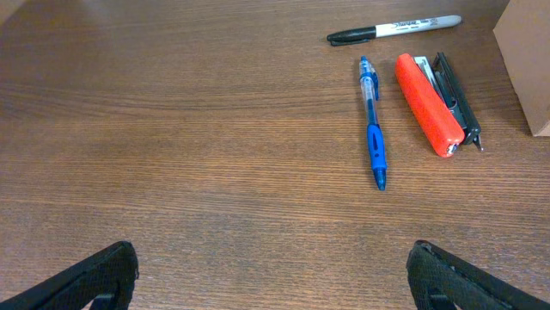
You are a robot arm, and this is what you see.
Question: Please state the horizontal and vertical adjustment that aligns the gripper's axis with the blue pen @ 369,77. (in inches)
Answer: Go 3.5 inches to the right and 0.9 inches up.

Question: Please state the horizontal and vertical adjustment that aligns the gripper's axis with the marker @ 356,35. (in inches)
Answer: The sideways and vertical offset from the gripper's axis to the marker @ 356,35 is 3.4 inches to the right and 2.2 inches up.

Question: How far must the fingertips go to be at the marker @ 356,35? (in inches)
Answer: Around 10.7 inches, I'd say.

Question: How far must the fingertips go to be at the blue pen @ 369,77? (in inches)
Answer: Around 8.4 inches, I'd say.

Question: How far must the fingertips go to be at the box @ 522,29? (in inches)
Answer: Around 11.3 inches, I'd say.

